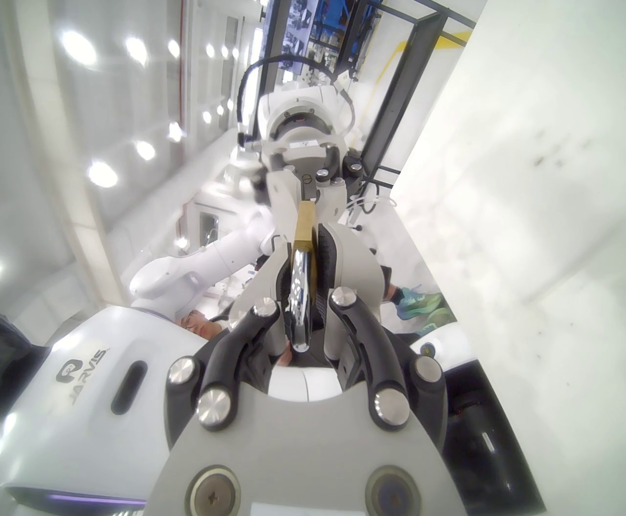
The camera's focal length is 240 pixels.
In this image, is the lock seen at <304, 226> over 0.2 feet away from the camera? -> Yes.
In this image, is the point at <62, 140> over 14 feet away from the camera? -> No.
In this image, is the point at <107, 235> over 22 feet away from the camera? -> No.
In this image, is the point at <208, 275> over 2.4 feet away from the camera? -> No.
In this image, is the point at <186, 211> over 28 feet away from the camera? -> No.
